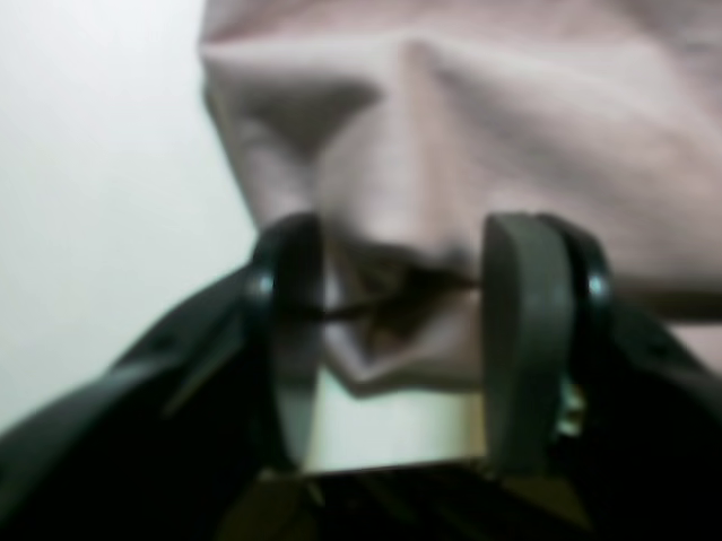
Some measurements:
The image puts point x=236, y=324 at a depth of 8.8cm.
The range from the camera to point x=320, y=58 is 11.8cm.
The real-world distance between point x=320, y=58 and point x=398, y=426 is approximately 7.3cm.
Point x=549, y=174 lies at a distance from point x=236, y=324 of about 7.6cm.
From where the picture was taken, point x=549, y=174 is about 12.9cm away.
